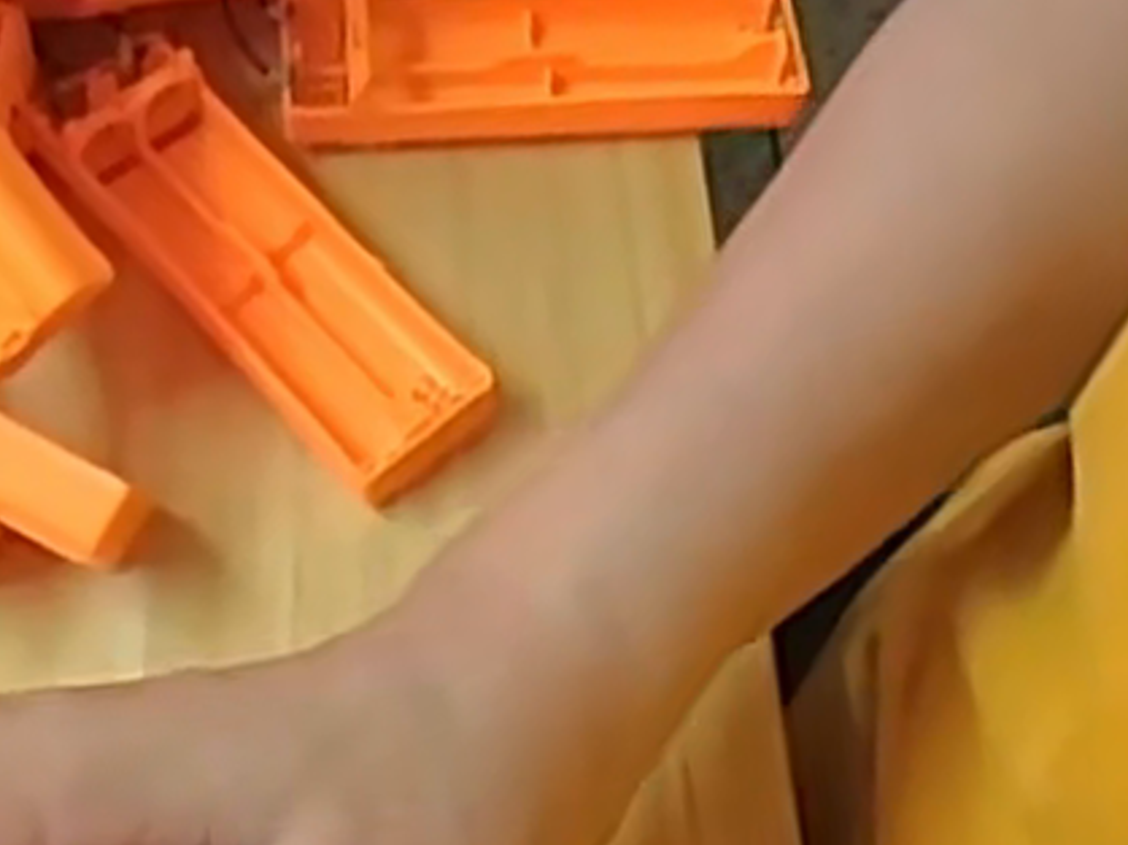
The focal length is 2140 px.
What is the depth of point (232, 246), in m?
0.408
